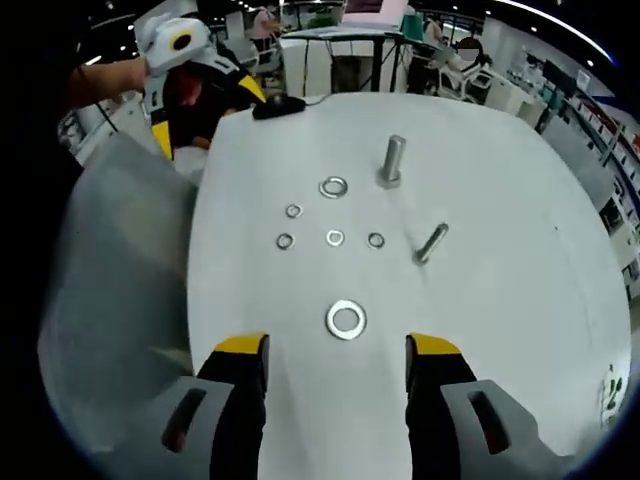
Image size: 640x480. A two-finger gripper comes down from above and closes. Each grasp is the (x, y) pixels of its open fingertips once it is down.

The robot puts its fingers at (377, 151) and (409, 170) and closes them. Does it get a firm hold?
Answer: Yes

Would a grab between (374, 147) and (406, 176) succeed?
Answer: Yes

